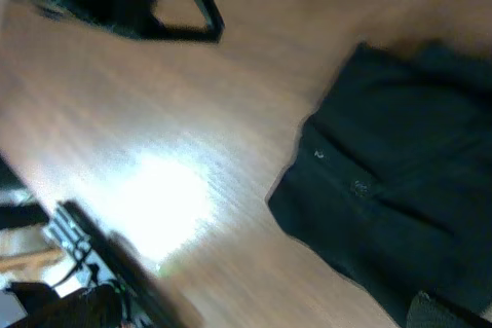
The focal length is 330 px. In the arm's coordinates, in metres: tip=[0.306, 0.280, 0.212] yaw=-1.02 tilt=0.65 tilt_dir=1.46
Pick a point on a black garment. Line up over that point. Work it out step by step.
Black garment: pixel (428, 194)
Where the gripper would land: (378, 223)
Gap right in the picture ≈ 0.032 m
Gap up in the picture ≈ 0.022 m
Picture right, in the arm's axes = (cos(yaw), sin(yaw)) = (cos(-1.02), sin(-1.02)) = (0.523, -0.852)
Picture up, in the arm's axes = (-sin(yaw), cos(yaw)) = (0.852, 0.523)
Move = gap right · picture right + gap up · picture up = 0.032 · (0.523, -0.852) + 0.022 · (0.852, 0.523) = (0.035, -0.016) m
New position = tip + move = (0.306, 0.280) + (0.035, -0.016) = (0.341, 0.264) m
Length of the move = √(0.035² + (-0.016)²) = 0.038 m
Lined up before moving (within 0.02 m)? 0.038 ≥ 0.02, so no
